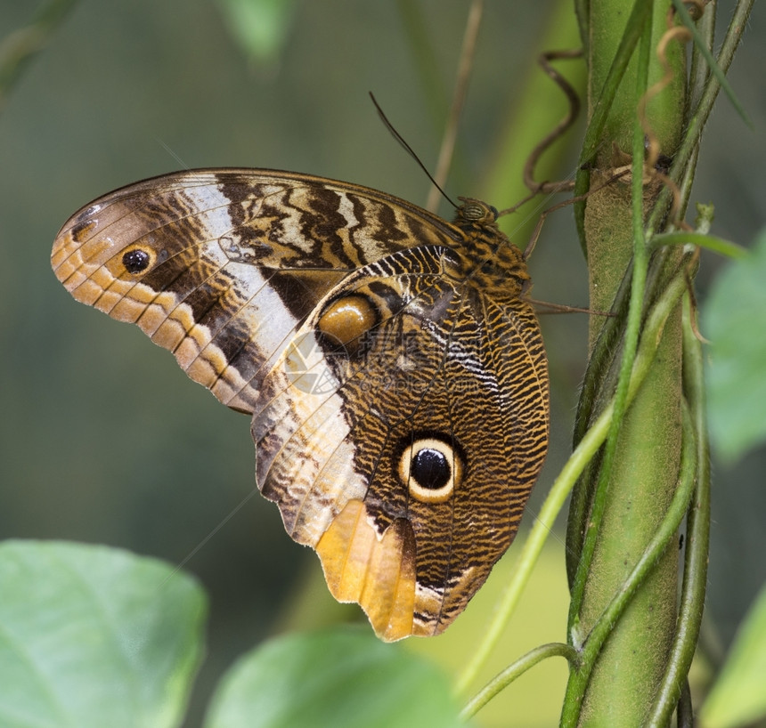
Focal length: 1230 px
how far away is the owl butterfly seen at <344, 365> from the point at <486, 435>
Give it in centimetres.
2.8cm
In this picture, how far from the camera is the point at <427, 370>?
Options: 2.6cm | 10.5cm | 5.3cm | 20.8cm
20.8cm
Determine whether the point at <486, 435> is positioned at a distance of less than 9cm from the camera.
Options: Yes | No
No
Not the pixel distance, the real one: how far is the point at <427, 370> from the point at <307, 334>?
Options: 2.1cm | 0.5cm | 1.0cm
2.1cm
